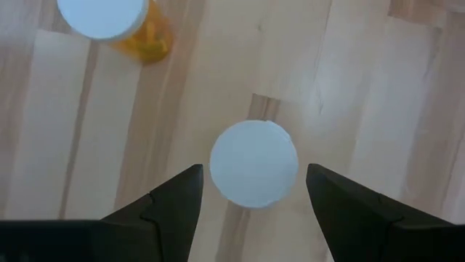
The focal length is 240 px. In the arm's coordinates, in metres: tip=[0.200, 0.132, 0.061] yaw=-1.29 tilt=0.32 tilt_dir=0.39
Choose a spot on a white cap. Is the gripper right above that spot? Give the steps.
White cap: at (254, 162)
Going straight down, the gripper lands at: (254, 168)
Offset right in the image ≈ 0.000 m
Offset up in the image ≈ 0.003 m
Image right, in the arm's axes = (cos(yaw), sin(yaw)) = (cos(-1.29), sin(-1.29)) = (0.277, -0.961)
Image up, in the arm's axes = (-sin(yaw), cos(yaw)) = (0.961, 0.277)
Move = offset right × image right + offset up × image up = 0.000 × (0.277, -0.961) + 0.003 × (0.961, 0.277) = (0.003, 0.001) m
New position = tip + move = (0.200, 0.132) + (0.003, 0.001) = (0.203, 0.133) m
Length of the move = √(0.003² + 0.001²) = 0.003 m
Lined up (within 0.02 m)? 0.003 < 0.02, so yes
